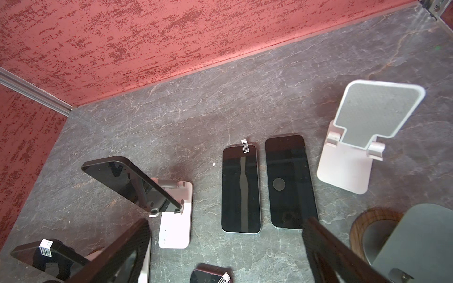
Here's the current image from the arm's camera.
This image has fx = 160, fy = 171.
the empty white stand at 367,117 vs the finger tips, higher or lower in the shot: higher
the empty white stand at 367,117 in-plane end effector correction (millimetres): 183 right, 18 up
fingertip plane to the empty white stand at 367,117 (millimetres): 125
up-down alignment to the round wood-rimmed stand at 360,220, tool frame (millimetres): 110 down
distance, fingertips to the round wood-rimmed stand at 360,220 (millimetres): 237
